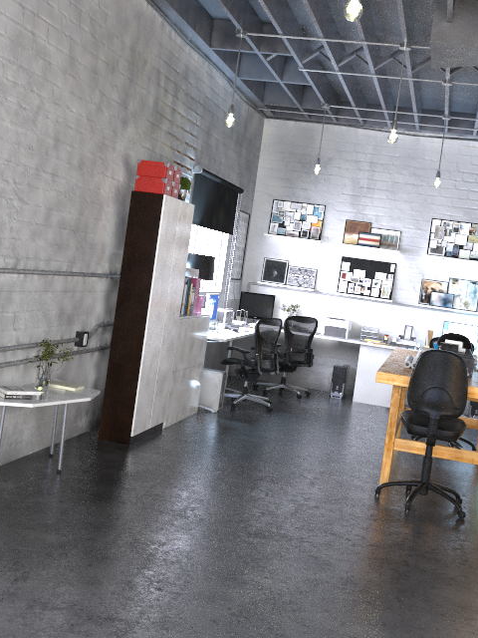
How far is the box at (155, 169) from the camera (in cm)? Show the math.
Edge pixels: (137, 167), (173, 172)
Actual size ≈ 30.4 cm
Size in pixels = √((173 − 137)² + (172 − 167)²) = 36 px
Focal length ≈ 880 px
Distance = focal length × actual size / size in pixels = 880 × 30.4 / 36 = 743.1 cm
